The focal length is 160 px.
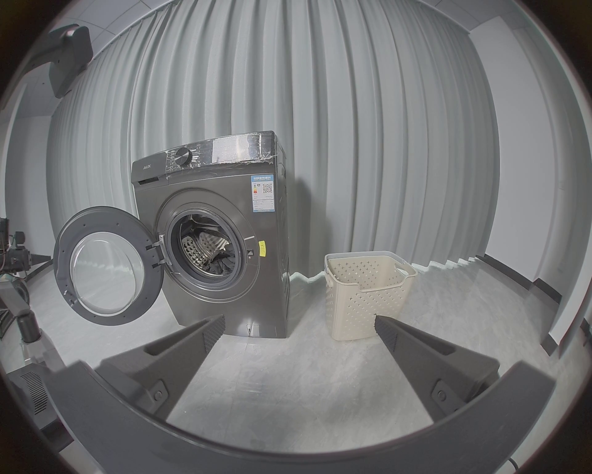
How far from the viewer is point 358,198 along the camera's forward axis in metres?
1.018

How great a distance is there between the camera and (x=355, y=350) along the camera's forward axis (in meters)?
0.600

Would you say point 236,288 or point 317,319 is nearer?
point 236,288

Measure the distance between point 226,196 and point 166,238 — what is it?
12.72 inches

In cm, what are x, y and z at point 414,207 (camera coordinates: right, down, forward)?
(88.0, -21.5, 102.0)

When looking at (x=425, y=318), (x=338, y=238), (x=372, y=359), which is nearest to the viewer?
(x=372, y=359)

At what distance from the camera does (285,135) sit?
0.877 metres

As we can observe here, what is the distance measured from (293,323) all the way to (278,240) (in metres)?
0.518

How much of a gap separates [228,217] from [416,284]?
1303 millimetres

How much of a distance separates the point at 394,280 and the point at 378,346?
1.093ft

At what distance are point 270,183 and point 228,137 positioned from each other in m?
0.195

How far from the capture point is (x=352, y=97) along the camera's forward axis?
0.769m

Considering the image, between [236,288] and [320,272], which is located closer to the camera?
[236,288]

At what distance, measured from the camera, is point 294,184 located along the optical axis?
990 millimetres

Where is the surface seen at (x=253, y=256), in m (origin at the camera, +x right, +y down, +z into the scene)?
(-0.143, 0.070, 0.535)

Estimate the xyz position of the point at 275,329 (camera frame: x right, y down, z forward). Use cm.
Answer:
(-8.9, 41.3, 64.6)

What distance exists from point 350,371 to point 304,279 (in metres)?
0.715

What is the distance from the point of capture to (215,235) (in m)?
0.819

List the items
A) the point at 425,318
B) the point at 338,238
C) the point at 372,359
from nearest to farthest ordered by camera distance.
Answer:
1. the point at 372,359
2. the point at 425,318
3. the point at 338,238

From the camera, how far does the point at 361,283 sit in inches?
32.45

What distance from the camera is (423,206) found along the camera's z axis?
1.008 meters

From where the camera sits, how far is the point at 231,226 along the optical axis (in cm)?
50.7

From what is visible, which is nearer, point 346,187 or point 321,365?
point 321,365
